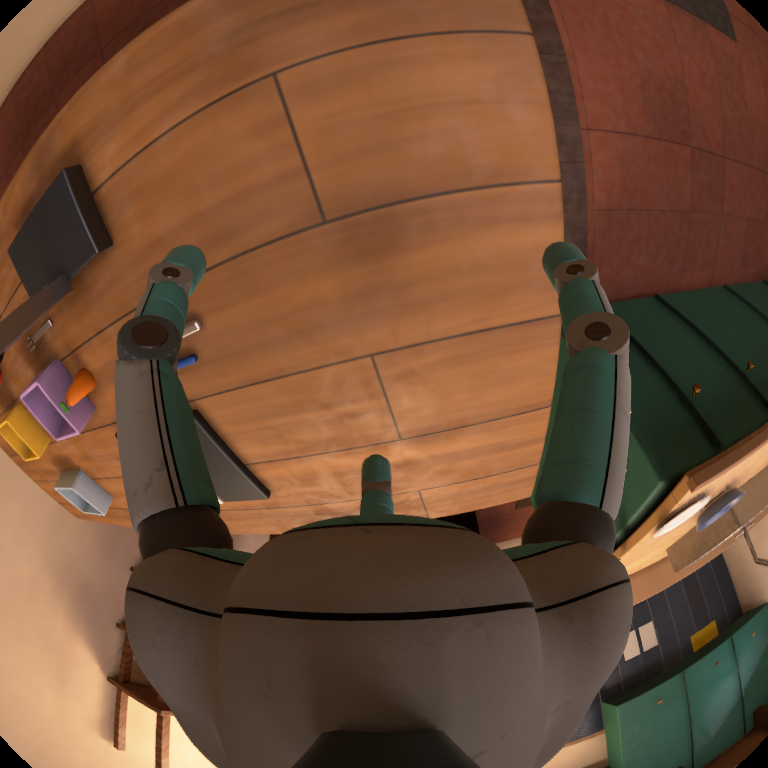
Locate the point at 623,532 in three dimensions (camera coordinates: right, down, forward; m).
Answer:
(0.718, 0.445, 0.674)

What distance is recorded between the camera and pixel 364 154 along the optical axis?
16.8 centimetres

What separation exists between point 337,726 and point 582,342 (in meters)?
0.102

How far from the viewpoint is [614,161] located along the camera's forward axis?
2.260ft

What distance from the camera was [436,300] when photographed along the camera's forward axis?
0.241 m

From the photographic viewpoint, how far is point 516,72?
12.2 cm

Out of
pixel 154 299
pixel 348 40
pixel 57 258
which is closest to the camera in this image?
pixel 154 299

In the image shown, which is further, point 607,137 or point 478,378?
point 607,137

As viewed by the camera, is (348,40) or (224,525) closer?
(224,525)

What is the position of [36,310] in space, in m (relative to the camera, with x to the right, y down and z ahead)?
(-0.286, -0.061, 0.138)

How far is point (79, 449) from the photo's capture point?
37.7 cm

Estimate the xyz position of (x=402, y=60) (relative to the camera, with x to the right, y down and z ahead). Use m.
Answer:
(0.012, -0.205, 0.123)

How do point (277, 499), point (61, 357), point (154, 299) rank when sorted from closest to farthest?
point (154, 299), point (61, 357), point (277, 499)

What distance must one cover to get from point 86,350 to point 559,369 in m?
1.260

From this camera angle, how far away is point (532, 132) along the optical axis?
0.497 ft

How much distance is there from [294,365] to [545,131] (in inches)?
11.19

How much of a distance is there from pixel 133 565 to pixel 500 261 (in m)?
2.210

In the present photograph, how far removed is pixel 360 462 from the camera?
37.6cm

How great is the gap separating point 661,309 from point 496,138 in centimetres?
127.8

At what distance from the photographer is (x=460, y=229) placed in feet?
0.667

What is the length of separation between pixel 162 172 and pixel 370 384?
0.858ft

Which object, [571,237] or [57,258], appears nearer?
[57,258]

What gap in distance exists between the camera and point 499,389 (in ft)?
1.001
